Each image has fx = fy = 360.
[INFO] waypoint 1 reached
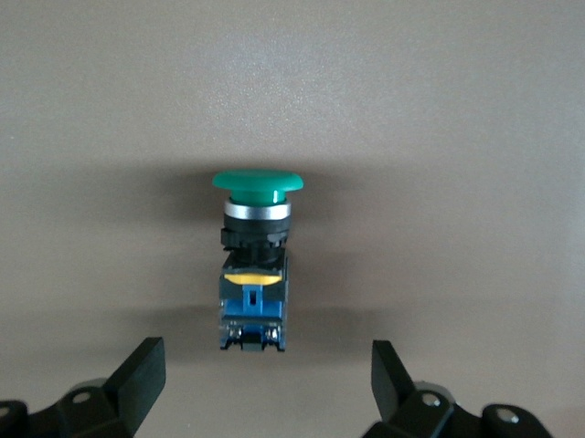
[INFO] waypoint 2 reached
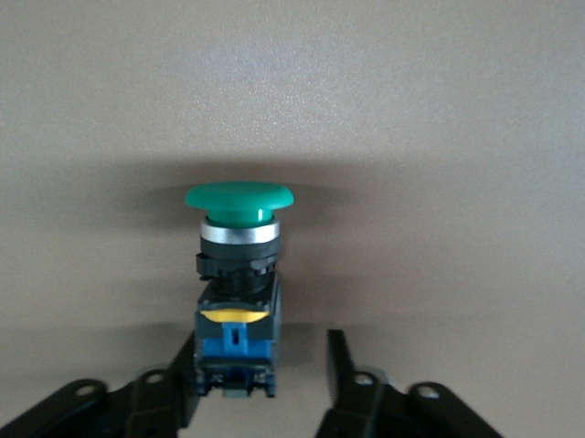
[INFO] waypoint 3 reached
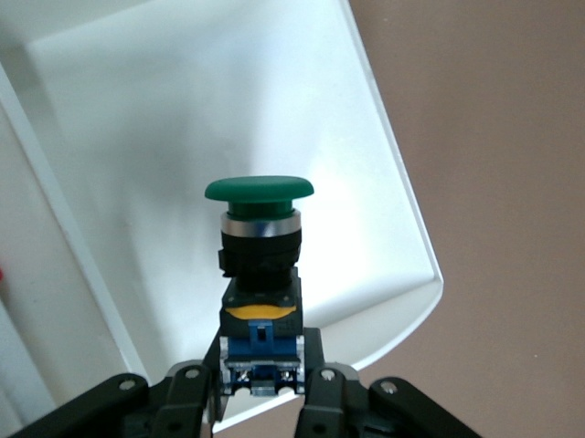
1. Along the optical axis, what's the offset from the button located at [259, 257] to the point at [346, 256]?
142 mm
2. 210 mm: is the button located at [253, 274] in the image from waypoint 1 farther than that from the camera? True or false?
false
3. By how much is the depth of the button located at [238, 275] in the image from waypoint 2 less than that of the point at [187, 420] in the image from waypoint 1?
76 mm
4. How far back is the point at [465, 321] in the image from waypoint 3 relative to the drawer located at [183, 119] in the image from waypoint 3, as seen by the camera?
109 mm
